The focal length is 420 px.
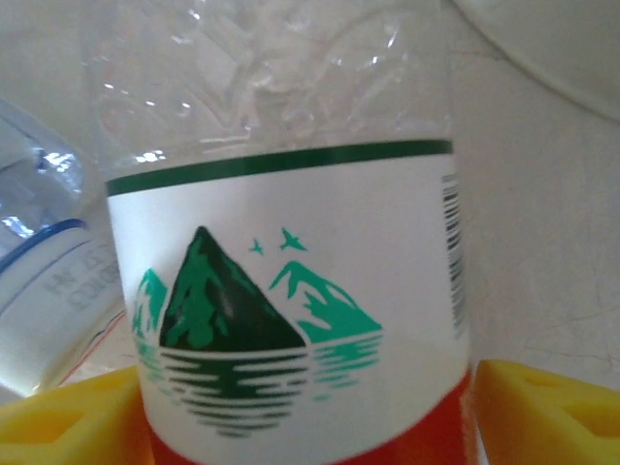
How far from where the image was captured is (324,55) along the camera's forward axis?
0.107 m

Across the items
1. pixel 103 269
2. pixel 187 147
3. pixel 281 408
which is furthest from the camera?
pixel 187 147

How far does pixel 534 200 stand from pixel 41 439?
124mm

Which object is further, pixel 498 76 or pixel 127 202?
pixel 498 76

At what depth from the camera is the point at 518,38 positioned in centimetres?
10.5

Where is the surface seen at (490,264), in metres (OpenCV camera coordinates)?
(0.051, 0.009, 0.115)

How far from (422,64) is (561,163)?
0.047 m

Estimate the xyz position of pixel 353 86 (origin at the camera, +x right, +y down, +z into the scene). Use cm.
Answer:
(1.1, -3.8, 10.7)

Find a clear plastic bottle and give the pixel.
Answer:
(288, 289)

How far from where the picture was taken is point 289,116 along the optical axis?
100 millimetres

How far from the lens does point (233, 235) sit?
0.054m

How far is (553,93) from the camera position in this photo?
0.109 m

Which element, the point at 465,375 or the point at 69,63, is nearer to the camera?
the point at 465,375

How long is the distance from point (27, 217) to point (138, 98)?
44 millimetres

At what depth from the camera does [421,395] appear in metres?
0.061

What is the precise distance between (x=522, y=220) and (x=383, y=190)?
0.077 metres

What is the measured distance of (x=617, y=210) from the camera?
0.374 ft

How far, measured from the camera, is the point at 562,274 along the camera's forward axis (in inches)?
4.56
